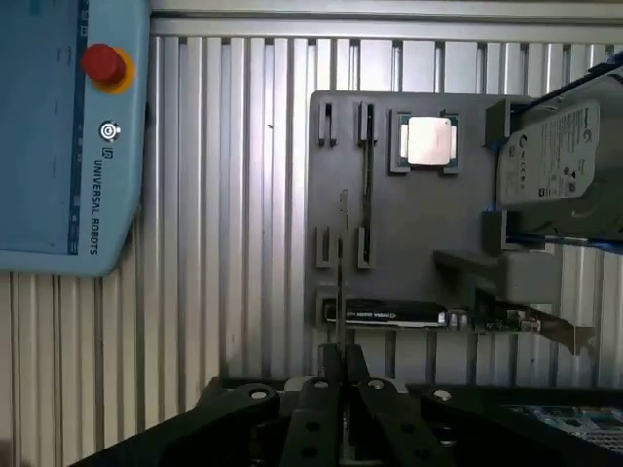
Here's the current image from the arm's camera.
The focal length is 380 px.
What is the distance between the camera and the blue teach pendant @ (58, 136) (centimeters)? 31.9 centimeters or so.
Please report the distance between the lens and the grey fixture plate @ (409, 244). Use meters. 0.354 meters.
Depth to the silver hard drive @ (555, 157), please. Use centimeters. The depth is 26.6 centimeters.
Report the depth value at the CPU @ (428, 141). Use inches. Roughly 13.3 inches from the viewpoint.
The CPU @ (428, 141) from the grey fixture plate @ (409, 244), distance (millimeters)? I get 94 millimeters.
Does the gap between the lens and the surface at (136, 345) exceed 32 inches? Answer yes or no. No.
